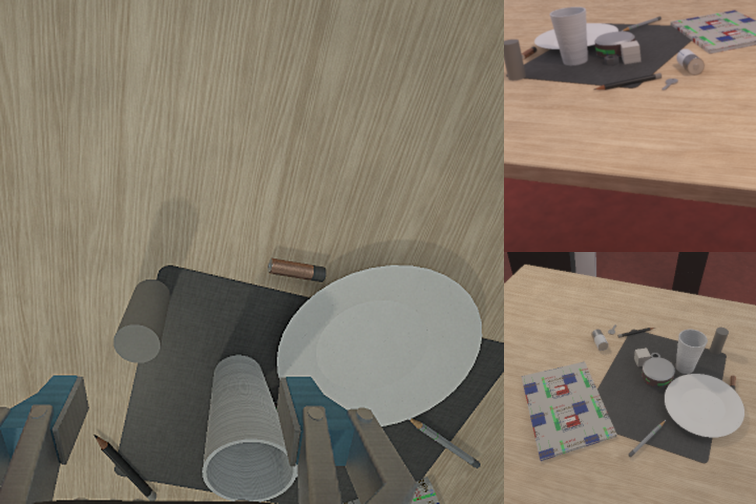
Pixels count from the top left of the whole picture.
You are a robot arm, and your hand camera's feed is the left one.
the plate horizontal side vs hand:
right
the plate along-axis distance ahead of gripper:
17.8 cm
the battery ahead of fingertips along the tool axis:
17.1 cm
the battery sideways correction:
right by 8.9 cm
jaw tips to the pencil near (445, 442) forward along the gripper's pointing direction:
17.3 cm
the cylinder near (143, 321) range from camera:
24.6 cm
the cup depth along approach from fingertips:
9.2 cm
